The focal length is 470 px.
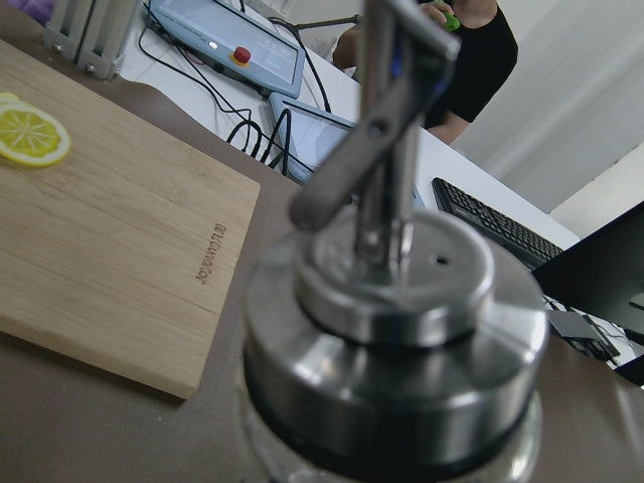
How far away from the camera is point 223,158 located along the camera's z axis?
497 mm

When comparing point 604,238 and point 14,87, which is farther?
point 604,238

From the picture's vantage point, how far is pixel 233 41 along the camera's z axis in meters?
0.851

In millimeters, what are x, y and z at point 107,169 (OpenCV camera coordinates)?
(-176, -58, 379)

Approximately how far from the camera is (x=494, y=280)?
0.146 metres

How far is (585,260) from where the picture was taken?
25.18 inches

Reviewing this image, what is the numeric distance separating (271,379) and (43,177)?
0.296 metres

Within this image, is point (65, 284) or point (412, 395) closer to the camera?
point (412, 395)

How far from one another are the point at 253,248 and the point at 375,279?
32.1 centimetres

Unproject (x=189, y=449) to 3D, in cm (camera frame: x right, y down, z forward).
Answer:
(-8.6, 13.4, 29.8)

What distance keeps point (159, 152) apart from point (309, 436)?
35.7cm

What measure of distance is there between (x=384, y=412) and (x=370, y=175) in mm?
61

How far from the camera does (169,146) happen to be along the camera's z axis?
17.24 inches

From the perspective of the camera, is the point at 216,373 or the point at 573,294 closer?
the point at 216,373

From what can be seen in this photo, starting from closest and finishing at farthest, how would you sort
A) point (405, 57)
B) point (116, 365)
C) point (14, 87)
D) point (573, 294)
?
point (405, 57) < point (116, 365) < point (14, 87) < point (573, 294)

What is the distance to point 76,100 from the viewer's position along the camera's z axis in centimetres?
40.8

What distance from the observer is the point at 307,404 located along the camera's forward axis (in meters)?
0.125

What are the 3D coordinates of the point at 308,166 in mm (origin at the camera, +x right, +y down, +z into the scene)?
(-23, -116, 732)

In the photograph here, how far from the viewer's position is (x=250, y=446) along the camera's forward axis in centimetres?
15.0

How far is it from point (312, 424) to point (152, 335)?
0.219 m

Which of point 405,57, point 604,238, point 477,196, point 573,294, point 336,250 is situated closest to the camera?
point 405,57

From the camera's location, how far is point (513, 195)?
4.201ft

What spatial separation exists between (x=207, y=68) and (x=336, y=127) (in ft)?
0.813
